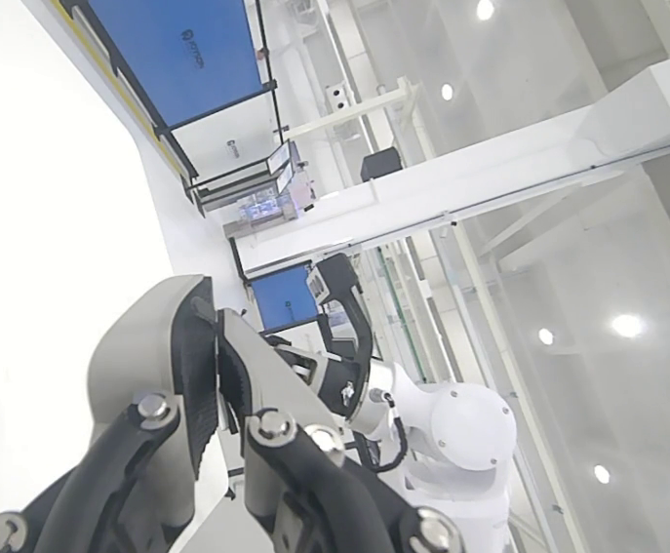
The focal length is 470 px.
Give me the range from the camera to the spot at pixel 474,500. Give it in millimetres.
404 millimetres.
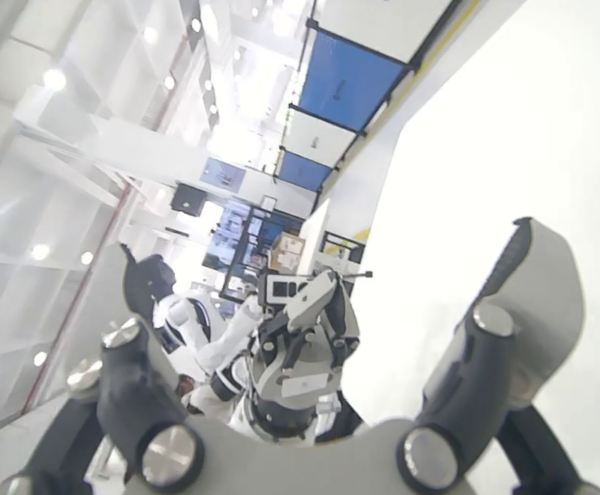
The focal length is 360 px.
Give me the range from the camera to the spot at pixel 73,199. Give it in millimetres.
5374 millimetres.
